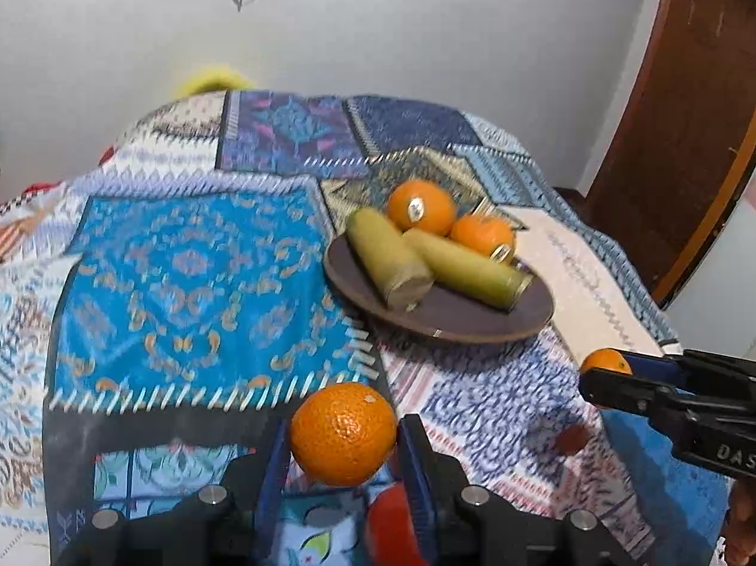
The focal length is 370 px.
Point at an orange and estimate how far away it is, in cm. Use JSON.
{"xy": [346, 427], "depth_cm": 10.6}
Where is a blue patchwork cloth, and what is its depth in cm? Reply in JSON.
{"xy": [386, 122], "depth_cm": 51.9}
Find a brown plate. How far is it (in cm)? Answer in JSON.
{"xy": [446, 314], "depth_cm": 26.7}
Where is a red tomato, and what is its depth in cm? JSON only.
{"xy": [389, 541], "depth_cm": 13.8}
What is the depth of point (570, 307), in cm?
31.3
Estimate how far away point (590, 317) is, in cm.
30.9
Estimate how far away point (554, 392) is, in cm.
24.0
